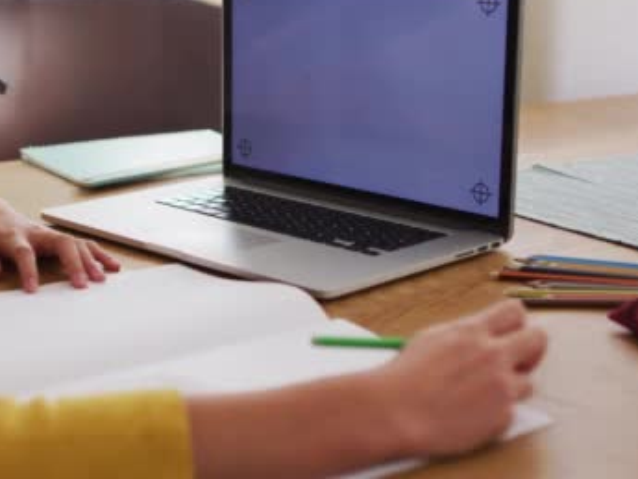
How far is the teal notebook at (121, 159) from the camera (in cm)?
133.2
